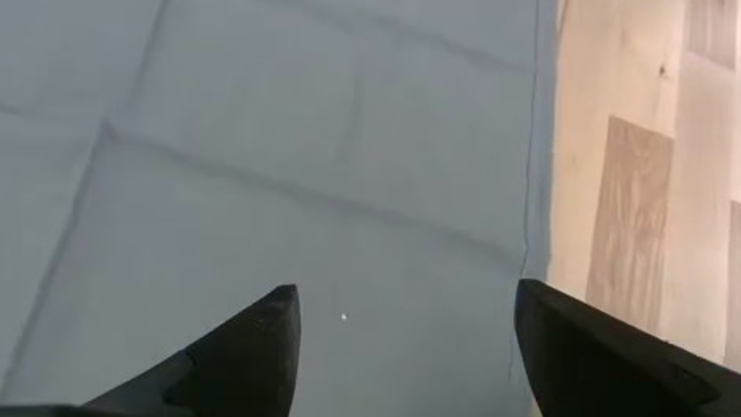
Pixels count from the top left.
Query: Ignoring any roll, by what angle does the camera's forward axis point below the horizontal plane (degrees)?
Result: 68
